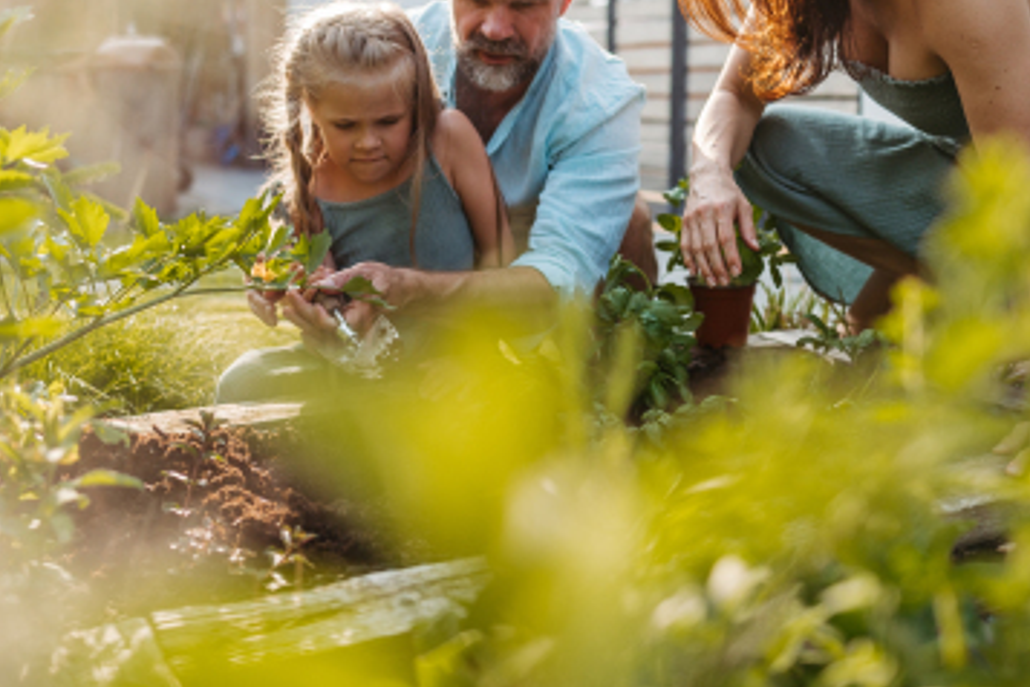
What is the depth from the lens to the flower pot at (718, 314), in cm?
243.2
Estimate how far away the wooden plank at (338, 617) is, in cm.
95.3
